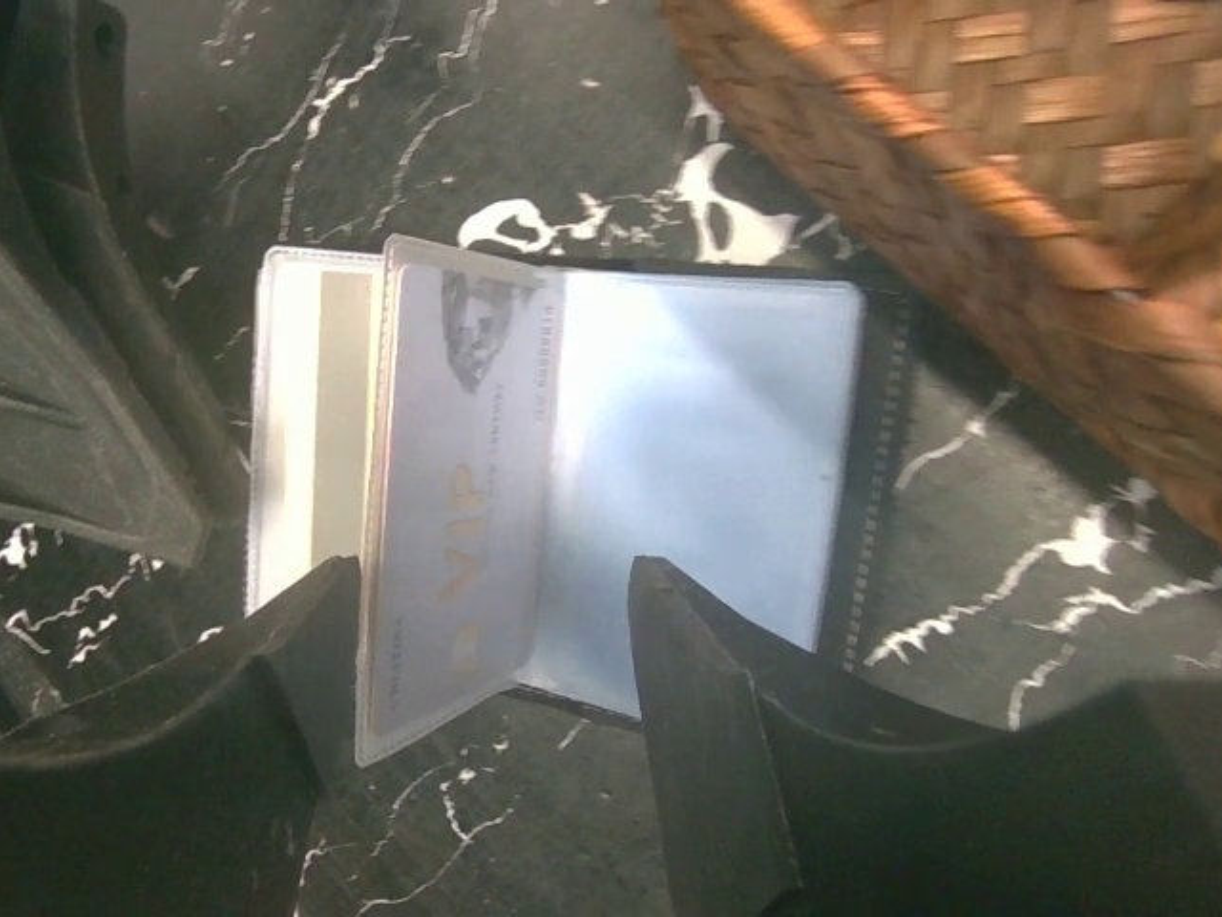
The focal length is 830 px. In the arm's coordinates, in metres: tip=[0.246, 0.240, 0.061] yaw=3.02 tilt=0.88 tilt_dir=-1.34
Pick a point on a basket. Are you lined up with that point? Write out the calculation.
Basket: at (1056, 144)
Going straight down, the gripper lands at: (571, 537)
Offset right in the image ≈ 0.093 m
Offset up in the image ≈ 0.077 m
Image right, in the arm's axes = (cos(yaw), sin(yaw)) = (cos(3.02), sin(3.02)) = (-0.993, 0.121)
Image up, in the arm's axes = (-sin(yaw), cos(yaw)) = (-0.121, -0.993)
Move = offset right * image right + offset up * image up = 0.093 * (-0.993, 0.121) + 0.077 * (-0.121, -0.993) = (-0.102, -0.065) m
Goal = tip + move = (0.246, 0.240) + (-0.102, -0.065) = (0.144, 0.175) m
Distance to move = sqrt((-0.102)^2 + (-0.065)^2) = 0.121 m
Lined up (within 0.02 m)? 0.121 >= 0.02, so no
